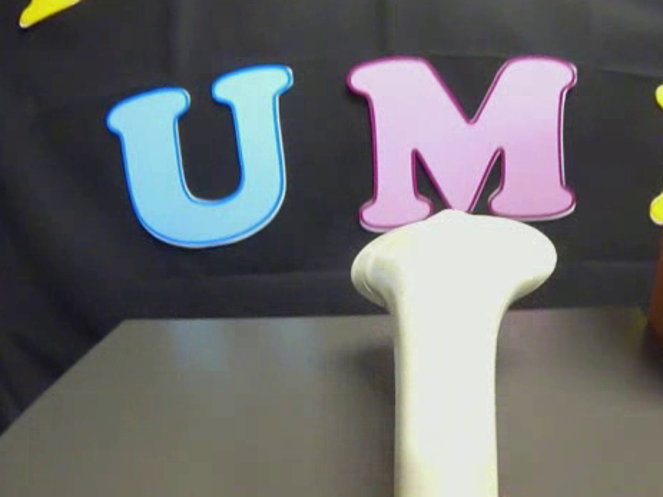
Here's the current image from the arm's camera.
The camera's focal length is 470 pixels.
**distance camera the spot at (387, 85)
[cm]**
approximately 66.6 cm

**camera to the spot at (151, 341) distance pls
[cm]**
approximately 42.6 cm

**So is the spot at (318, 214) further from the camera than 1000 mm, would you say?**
no

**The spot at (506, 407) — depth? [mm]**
approximately 259 mm

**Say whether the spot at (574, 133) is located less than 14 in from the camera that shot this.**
no

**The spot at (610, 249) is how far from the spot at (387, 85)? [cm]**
approximately 48.4 cm

